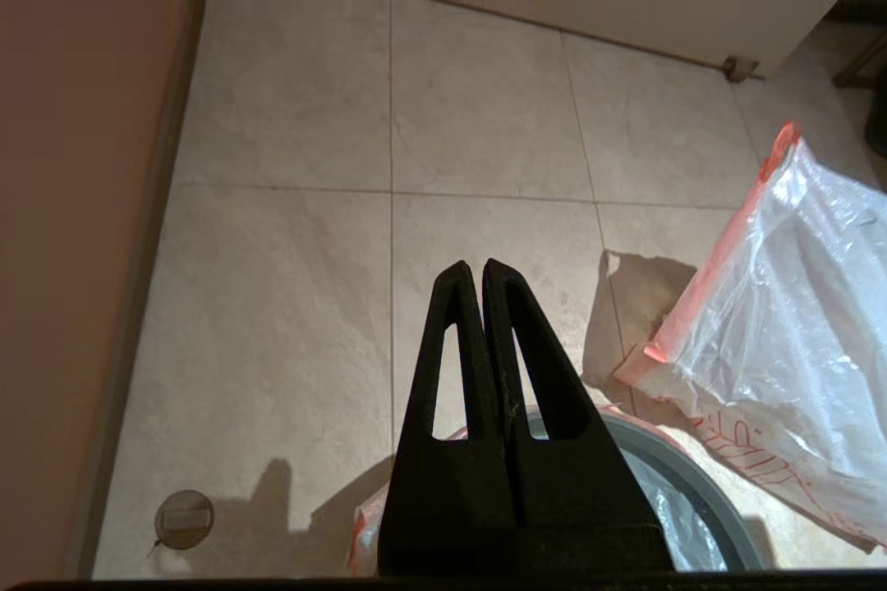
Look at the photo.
**Question:** The small round floor cap: how wide? Use a full sentence.
**Answer:** To fit around the small round floor cap, the fingers should spread 6.3 centimetres.

